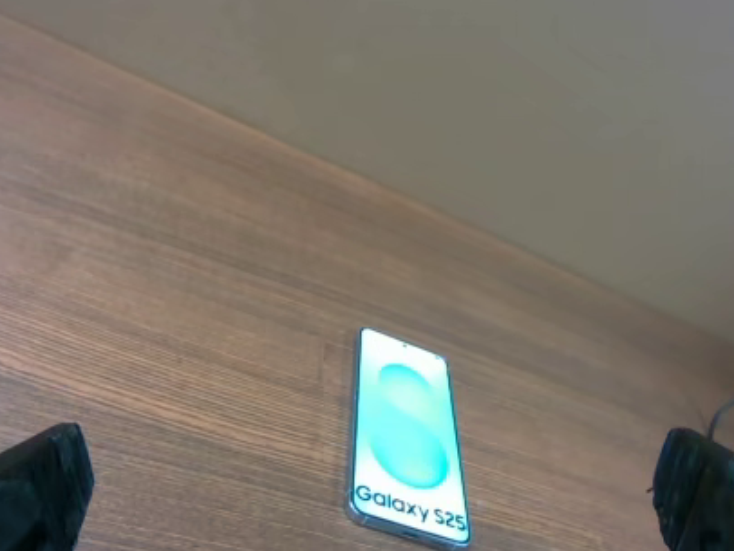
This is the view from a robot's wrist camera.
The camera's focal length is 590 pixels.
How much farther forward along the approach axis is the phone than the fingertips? Moving straight along its axis, the tool tip reaches the level of the phone after 15.6 centimetres.
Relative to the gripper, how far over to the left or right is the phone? The off-center distance of the phone from the gripper centerline is 1.4 centimetres right.
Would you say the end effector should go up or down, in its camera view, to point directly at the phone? Seen from the hand camera, aiming at the phone calls for a shift down.
